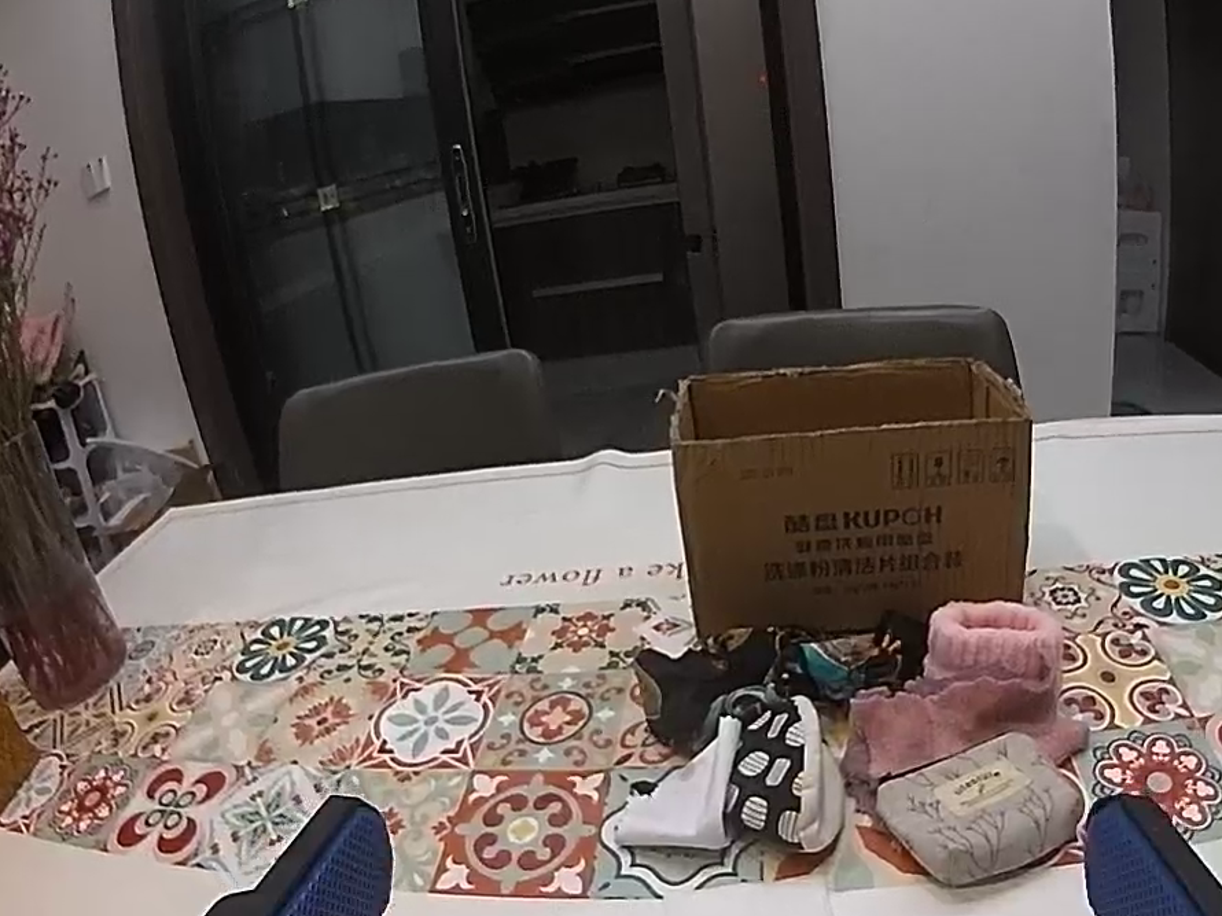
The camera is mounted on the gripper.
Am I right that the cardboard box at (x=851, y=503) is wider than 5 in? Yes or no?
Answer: Yes.
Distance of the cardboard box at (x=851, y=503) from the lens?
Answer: Roughly 53.6 cm.
